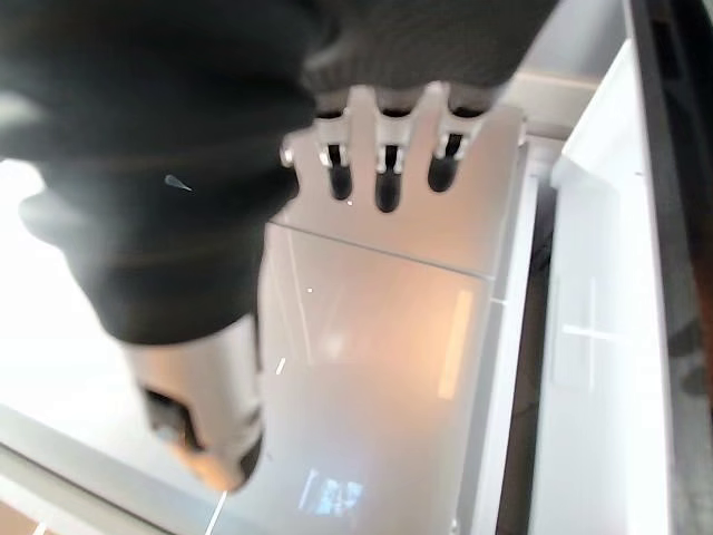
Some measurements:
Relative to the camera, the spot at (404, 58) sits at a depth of 7 centimetres.
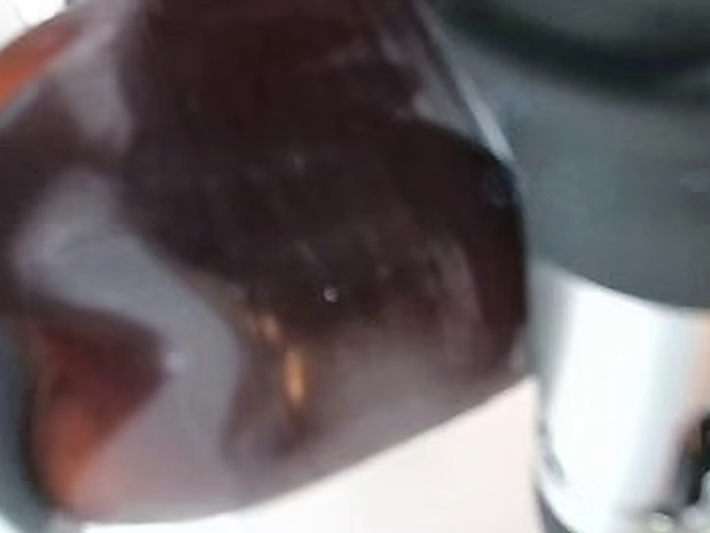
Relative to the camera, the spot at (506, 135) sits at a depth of 6 centimetres.
